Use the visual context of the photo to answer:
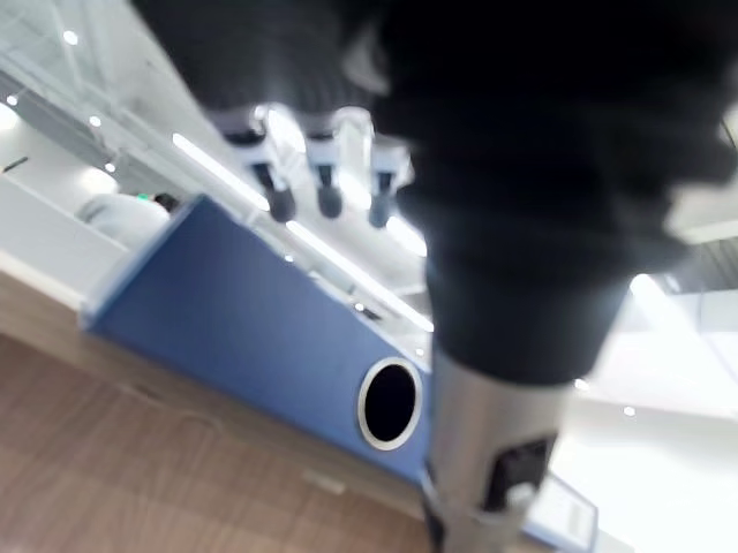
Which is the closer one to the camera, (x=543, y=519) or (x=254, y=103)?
(x=254, y=103)

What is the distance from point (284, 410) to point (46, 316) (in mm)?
88

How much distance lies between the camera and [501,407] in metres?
0.068

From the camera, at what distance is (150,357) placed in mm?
80

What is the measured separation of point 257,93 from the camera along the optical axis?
7.7 cm

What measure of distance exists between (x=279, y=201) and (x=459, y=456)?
135mm

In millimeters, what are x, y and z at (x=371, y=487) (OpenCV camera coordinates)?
(-3, 97, 165)

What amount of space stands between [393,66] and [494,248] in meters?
0.029

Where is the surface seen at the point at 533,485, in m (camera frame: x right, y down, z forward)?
(0.038, 0.050, 0.086)

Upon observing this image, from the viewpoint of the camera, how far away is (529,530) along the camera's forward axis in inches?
7.23

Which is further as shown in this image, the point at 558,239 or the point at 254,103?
the point at 254,103

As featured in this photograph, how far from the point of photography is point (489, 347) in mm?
64

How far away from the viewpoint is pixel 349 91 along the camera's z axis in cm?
6.6

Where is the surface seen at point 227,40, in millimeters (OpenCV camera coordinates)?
(-26, -43, 62)

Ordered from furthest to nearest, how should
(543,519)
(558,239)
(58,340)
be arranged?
1. (543,519)
2. (58,340)
3. (558,239)

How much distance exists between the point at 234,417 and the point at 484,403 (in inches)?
4.07

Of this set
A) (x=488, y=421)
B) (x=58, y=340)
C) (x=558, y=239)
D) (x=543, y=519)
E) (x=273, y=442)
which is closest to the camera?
(x=558, y=239)

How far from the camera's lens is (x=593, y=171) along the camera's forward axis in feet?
0.153

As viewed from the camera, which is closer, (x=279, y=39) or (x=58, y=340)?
(x=279, y=39)

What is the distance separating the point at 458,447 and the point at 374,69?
75 millimetres

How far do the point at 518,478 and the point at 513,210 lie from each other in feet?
0.219

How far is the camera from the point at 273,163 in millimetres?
133

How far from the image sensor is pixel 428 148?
0.051m
